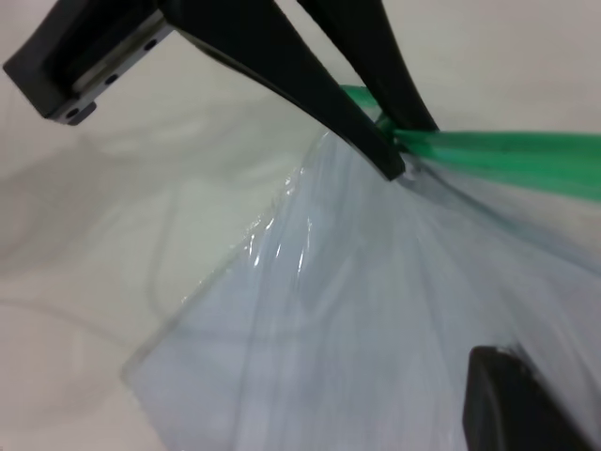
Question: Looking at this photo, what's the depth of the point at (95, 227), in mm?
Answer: Roughly 428 mm from the viewpoint.

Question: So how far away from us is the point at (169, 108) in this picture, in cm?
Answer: I'd estimate 45.4 cm.

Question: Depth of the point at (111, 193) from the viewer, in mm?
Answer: Roughly 438 mm.

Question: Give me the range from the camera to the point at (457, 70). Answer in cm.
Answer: About 35.4 cm from the camera.

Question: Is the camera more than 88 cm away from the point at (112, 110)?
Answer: No

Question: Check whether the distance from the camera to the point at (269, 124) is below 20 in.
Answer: Yes

